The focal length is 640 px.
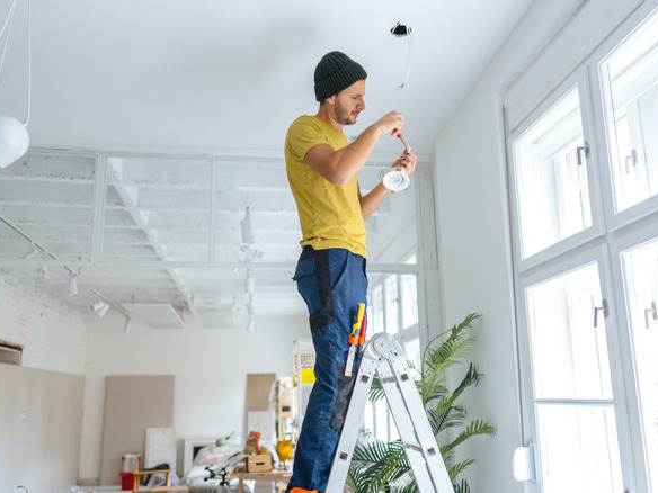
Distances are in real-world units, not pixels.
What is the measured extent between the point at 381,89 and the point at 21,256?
9.30ft

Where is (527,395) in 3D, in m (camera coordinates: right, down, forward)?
(0.89, 0.67, 2.84)

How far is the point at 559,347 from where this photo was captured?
2669 millimetres

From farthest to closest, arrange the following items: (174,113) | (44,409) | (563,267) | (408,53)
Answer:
(44,409) > (174,113) > (408,53) > (563,267)

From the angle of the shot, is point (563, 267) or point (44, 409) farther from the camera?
point (44, 409)

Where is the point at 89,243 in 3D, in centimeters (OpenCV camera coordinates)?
(-155, -2, 421)

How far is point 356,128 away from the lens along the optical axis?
4.06m

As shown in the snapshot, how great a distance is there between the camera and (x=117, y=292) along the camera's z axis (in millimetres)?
9772

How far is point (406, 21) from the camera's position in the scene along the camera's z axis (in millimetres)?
2924

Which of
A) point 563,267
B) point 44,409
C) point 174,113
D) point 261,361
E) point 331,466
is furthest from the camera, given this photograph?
point 261,361

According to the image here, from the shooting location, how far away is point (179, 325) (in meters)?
11.9

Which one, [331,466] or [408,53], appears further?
[408,53]

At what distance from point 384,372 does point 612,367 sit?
2.70 ft

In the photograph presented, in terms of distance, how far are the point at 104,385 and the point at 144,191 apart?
8088 mm

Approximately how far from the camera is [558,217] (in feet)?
8.93

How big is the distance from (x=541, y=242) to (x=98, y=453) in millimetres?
10586

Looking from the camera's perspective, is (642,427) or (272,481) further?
(272,481)

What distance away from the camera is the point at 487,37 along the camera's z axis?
308 centimetres

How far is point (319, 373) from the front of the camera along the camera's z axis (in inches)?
80.4

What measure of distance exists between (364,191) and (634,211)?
2.59 meters

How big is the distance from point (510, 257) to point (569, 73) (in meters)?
0.90

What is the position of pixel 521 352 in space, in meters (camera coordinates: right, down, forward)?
(0.88, 0.49, 2.91)

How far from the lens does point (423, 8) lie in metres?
2.83
